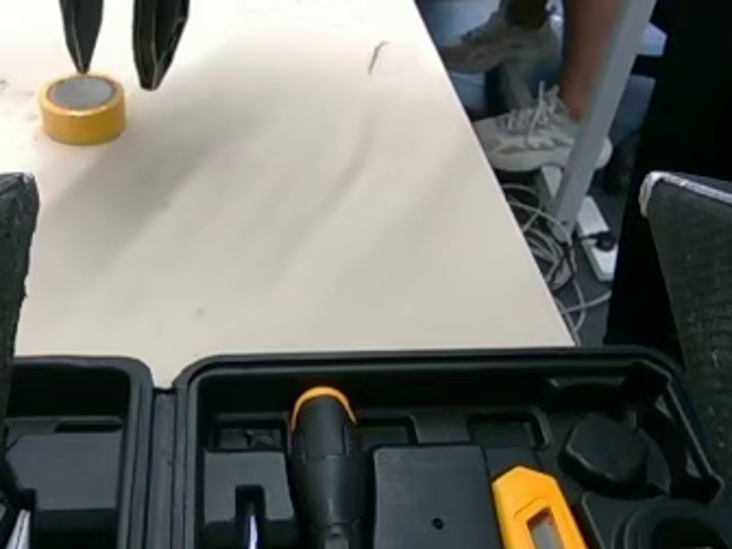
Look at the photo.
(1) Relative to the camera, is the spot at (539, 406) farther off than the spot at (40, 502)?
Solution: Yes.
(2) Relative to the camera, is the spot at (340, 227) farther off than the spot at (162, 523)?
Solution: Yes.
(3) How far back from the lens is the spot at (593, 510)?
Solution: About 30.0cm.
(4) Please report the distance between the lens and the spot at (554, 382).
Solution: About 33.2cm.
